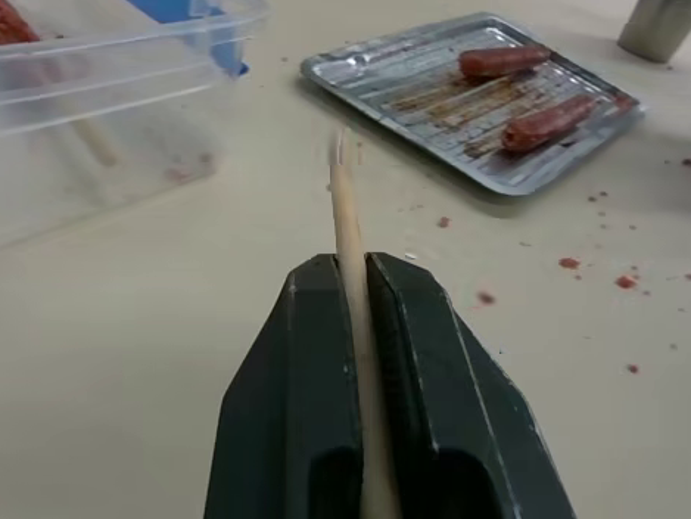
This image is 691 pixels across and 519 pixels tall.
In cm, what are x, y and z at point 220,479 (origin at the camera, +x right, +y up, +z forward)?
(-1.3, -2.3, 6.0)

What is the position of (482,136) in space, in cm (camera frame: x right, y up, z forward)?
(7.1, 6.5, 31.0)

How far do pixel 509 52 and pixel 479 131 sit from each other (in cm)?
9.6

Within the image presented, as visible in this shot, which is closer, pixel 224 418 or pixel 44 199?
pixel 224 418

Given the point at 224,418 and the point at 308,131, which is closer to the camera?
the point at 224,418

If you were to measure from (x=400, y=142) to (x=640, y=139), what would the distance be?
0.571 feet

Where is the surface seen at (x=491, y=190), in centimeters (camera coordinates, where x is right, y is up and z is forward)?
(6.6, 3.2, 27.1)

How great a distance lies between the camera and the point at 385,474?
67 mm

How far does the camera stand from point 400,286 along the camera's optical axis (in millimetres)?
80

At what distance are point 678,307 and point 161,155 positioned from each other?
212 millimetres

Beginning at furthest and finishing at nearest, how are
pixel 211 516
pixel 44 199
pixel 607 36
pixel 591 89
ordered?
1. pixel 607 36
2. pixel 591 89
3. pixel 44 199
4. pixel 211 516

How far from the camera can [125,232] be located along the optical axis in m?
0.194

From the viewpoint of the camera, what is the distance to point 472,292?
21.3 centimetres

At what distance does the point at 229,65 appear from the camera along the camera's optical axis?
0.212 m

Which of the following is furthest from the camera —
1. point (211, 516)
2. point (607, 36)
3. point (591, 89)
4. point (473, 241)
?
point (607, 36)

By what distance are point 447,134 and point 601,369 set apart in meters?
0.146

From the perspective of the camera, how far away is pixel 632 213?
290mm

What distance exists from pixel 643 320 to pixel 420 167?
11.2cm

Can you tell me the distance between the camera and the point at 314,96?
303mm

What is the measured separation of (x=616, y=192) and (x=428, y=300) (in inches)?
10.25

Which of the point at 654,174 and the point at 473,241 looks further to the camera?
the point at 654,174

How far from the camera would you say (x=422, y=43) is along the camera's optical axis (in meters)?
0.390

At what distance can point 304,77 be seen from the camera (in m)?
0.316
